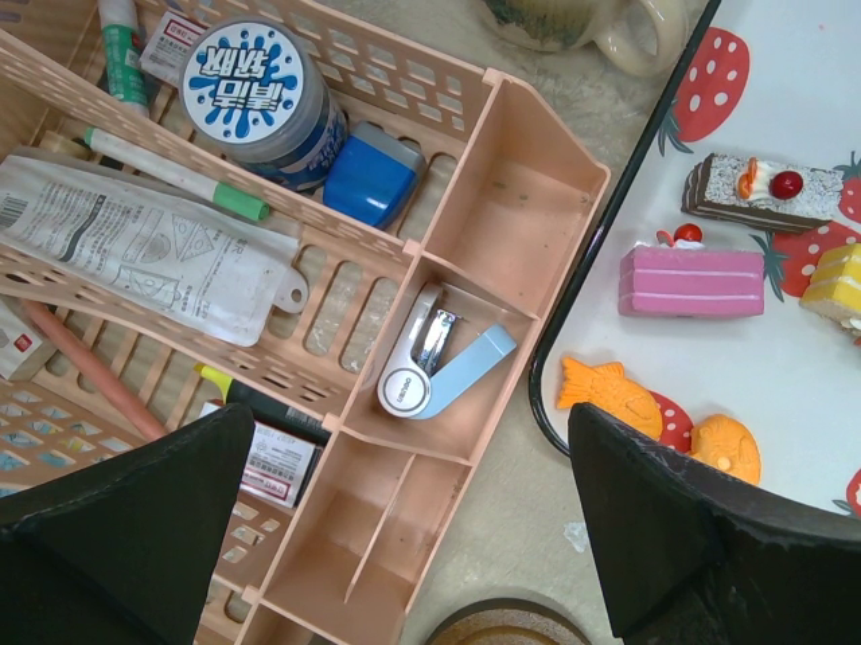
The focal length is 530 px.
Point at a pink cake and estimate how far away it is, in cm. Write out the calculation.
Position in the image: (665, 281)
Opposite edges: (621, 280), (763, 283)
Span in pixels = √((763 − 621)² + (283 − 280)²) = 142 px
Physical span ≈ 6.9 cm
Distance from the camera = focal length × physical span ÷ span in pixels = 530 × 6.9 ÷ 142 = 25.8 cm
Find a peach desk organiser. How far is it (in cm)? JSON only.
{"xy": [337, 567], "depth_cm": 26.5}
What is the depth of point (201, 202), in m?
0.31
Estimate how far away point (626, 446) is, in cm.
10.7
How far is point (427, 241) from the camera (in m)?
0.21
